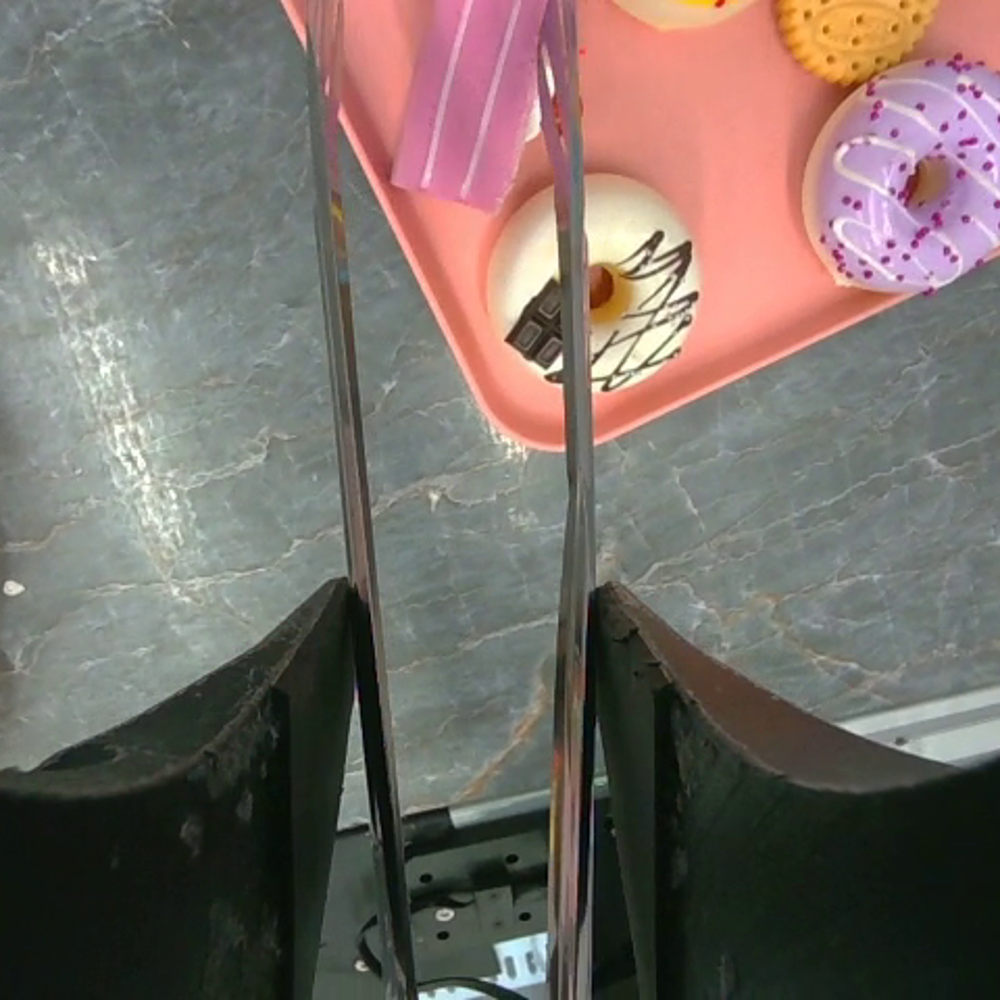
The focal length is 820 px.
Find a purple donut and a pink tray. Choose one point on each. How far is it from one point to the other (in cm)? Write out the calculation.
Purple donut: pixel (926, 165), depth: about 25.5 cm
Pink tray: pixel (707, 115), depth: about 25.7 cm
Offset across the image: about 7.1 cm
Depth offset = 25.7 - 25.5 = 0.2 cm
Total distance = sqrt(offset across the image^2 + depth offset^2) = sqrt(7.1^2 + 0.2^2) = 7.1 cm
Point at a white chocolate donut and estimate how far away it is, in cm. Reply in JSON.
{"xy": [642, 248], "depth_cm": 24.1}
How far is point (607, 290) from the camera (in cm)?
25.8
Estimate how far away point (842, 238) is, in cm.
25.1
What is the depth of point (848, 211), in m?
0.247
